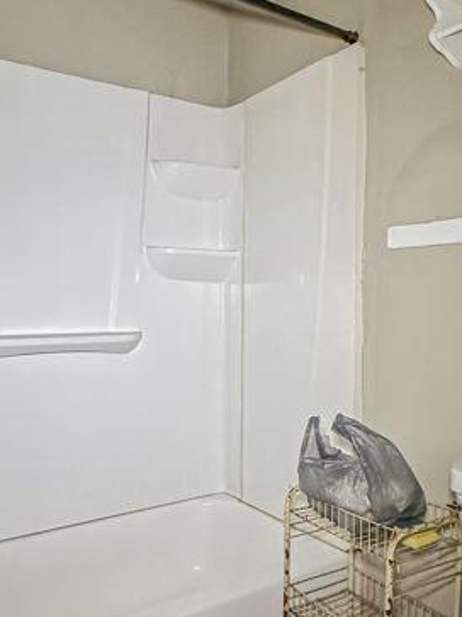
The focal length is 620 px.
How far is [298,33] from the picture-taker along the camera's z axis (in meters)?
2.20

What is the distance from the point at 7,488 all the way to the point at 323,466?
1.09m

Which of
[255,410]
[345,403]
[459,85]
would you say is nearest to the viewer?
[459,85]

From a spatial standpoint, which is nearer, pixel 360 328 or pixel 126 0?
pixel 360 328

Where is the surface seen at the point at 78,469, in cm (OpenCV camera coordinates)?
(-54, 57, 215)

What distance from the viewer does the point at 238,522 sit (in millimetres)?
2277

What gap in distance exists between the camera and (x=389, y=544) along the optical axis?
135 centimetres

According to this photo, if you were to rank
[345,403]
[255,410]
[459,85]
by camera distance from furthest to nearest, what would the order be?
1. [255,410]
2. [345,403]
3. [459,85]

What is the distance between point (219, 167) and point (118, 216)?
0.45m

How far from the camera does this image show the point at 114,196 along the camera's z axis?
2.22 meters

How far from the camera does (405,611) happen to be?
174cm

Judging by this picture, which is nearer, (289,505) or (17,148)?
(289,505)

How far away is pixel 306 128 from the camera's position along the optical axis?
2108mm

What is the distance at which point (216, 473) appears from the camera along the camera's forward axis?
2.47 meters

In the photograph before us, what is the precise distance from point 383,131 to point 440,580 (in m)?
1.29

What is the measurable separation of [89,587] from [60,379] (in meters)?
0.72

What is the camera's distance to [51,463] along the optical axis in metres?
2.10

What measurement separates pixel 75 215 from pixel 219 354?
2.58 feet

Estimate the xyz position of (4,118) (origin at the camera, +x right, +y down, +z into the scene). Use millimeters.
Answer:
(-727, -603, 1999)

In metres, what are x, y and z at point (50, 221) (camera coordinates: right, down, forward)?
(-0.61, -0.29, 2.10)

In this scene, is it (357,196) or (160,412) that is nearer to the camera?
(357,196)

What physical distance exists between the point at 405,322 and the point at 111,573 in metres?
1.33

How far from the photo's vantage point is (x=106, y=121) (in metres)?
2.19
